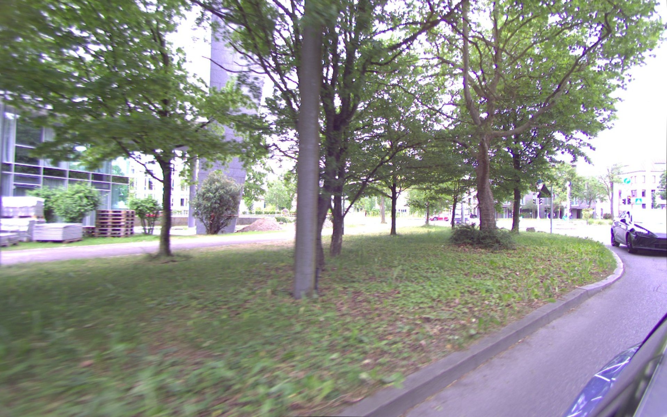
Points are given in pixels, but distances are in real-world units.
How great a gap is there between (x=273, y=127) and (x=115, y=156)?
426cm

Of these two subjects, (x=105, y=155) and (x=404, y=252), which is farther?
(x=404, y=252)

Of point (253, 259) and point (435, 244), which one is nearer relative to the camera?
point (253, 259)

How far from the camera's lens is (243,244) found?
13.2 meters

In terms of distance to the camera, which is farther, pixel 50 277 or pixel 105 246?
pixel 105 246

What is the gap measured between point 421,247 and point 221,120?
8098 mm

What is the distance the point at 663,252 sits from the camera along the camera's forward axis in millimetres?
11708

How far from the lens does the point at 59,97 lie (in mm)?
6215

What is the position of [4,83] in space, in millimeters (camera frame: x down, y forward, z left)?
(-1605, 4746, 4465)

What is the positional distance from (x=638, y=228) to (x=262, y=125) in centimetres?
1306

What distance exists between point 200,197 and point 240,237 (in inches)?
155

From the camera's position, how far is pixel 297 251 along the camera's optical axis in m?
4.99

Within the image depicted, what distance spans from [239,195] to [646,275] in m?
19.4

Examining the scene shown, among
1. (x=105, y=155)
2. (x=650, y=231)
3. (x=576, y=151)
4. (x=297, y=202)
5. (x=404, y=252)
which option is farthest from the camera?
(x=576, y=151)

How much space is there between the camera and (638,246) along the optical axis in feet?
38.4

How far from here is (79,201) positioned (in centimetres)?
1336

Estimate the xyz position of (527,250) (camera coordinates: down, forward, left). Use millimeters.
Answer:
(1327, 10487, -6030)

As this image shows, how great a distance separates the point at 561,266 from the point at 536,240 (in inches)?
249

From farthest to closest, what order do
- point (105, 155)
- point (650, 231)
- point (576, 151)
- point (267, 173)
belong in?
point (267, 173), point (576, 151), point (650, 231), point (105, 155)

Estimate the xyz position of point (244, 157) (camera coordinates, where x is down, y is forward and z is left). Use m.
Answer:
(-1.32, 10.14, 2.50)

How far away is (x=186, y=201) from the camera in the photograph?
59.8 ft

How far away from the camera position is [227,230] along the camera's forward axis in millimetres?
21995

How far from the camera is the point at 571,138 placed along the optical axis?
16.3 meters
